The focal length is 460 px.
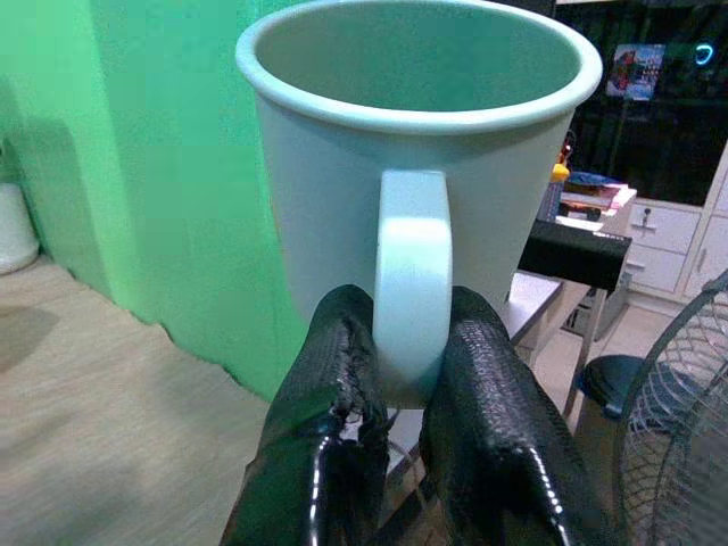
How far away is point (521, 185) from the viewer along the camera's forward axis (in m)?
0.099

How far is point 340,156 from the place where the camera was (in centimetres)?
8.7

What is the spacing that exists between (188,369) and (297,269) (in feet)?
0.859

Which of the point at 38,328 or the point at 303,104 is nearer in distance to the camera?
the point at 303,104

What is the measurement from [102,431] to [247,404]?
0.091 meters

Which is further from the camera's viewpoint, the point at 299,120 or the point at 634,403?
the point at 634,403

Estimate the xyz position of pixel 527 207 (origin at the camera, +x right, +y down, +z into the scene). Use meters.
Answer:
(0.039, -0.015, 0.111)

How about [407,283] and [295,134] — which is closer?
[407,283]

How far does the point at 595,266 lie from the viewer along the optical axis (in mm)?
526

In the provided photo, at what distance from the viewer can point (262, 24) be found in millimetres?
117

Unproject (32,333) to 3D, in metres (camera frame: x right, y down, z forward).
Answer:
(-0.294, 0.057, 0.404)

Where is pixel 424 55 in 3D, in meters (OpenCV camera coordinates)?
(0.019, -0.067, 0.143)

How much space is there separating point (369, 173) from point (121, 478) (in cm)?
26.4

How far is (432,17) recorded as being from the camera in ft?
0.444

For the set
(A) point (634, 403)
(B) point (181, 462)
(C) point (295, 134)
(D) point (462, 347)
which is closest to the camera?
(D) point (462, 347)

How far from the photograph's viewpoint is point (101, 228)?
0.409 metres

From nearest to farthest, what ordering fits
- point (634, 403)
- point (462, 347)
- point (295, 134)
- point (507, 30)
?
point (462, 347) < point (295, 134) < point (507, 30) < point (634, 403)

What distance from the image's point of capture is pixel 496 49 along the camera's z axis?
133 millimetres

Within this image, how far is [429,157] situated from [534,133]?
0.023m

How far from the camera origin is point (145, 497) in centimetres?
25.1

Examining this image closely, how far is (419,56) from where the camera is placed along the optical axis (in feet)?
0.472

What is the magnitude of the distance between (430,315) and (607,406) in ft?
3.182

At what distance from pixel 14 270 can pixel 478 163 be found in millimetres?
605
